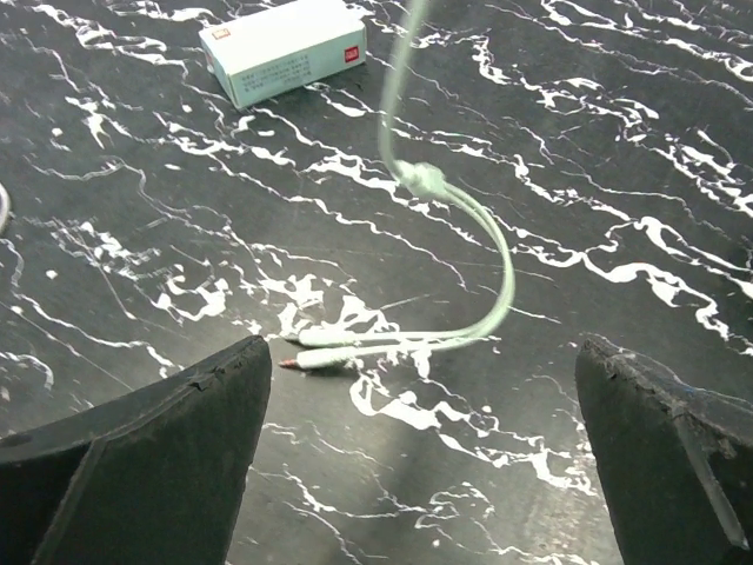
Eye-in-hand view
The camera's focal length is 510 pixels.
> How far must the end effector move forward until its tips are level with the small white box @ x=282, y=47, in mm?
294
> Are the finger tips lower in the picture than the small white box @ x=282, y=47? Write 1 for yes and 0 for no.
1
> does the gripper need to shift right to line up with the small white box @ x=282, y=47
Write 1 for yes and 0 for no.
0
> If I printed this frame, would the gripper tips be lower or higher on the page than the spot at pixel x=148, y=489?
higher
